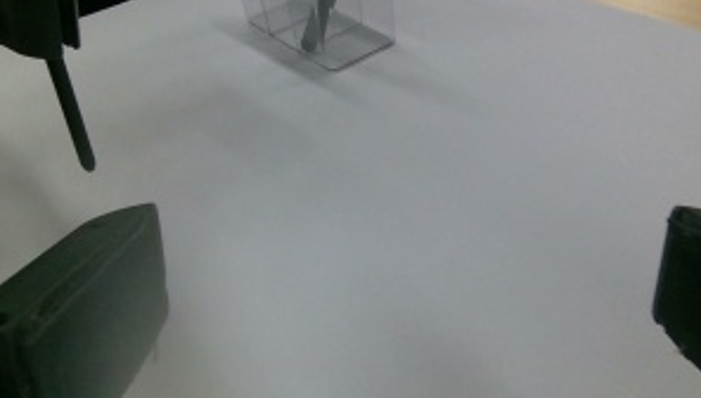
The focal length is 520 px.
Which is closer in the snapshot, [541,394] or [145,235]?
[145,235]

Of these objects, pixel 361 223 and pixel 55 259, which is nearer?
pixel 55 259

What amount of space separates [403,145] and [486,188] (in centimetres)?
5.4

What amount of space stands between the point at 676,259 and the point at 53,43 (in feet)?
0.60

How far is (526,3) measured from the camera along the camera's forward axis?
0.38 meters

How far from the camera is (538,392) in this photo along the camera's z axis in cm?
17.5

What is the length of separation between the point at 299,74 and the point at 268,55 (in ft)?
0.13

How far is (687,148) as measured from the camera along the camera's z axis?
249 millimetres

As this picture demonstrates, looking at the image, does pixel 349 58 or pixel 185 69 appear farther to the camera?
pixel 185 69

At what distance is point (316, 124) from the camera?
306mm

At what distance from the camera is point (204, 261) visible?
23.9 cm

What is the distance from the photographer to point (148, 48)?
41.2cm

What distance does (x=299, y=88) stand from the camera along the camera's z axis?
1.108ft

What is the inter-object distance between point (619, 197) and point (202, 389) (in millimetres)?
197

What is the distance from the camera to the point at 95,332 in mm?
63

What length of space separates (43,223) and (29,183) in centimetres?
4.4

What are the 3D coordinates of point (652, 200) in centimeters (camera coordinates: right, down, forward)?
(13.7, 0.1, 22.9)

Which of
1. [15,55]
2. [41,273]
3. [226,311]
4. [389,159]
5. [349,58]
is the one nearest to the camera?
[41,273]

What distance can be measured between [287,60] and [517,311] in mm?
247

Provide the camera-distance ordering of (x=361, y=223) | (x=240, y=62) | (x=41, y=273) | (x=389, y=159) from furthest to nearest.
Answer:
(x=240, y=62)
(x=389, y=159)
(x=361, y=223)
(x=41, y=273)

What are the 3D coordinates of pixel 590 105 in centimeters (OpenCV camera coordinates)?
(13.5, -5.3, 28.4)

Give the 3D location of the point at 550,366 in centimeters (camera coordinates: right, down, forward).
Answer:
(7.1, 5.9, 18.1)

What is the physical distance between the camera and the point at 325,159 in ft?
0.93
